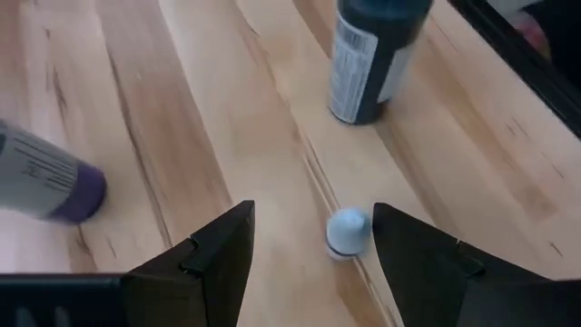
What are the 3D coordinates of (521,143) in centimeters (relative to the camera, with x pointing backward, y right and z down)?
(-15.8, 12.4, -1.2)

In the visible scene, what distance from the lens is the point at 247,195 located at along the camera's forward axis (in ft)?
0.515

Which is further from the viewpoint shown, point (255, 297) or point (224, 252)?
point (255, 297)

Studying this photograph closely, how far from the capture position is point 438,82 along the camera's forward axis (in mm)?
175

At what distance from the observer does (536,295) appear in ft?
0.148

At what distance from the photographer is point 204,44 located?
0.650 ft

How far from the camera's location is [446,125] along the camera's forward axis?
16.4 cm

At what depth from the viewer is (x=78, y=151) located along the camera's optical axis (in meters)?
0.173

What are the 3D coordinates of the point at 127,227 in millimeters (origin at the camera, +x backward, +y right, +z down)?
(-154, -87, 33)

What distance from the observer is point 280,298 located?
138 millimetres

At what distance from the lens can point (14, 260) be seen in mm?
151

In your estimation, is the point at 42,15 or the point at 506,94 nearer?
the point at 506,94

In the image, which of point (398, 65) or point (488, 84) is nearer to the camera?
point (398, 65)

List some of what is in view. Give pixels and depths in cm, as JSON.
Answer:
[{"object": "tiny food coloring bottle", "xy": [348, 231], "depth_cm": 11.1}, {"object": "dark-bodied bottle", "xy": [372, 54], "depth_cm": 11.6}]

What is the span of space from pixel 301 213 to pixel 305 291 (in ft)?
0.121

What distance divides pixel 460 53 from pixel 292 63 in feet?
0.345

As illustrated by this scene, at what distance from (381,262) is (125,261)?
12.6cm

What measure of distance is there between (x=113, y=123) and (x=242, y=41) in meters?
0.097
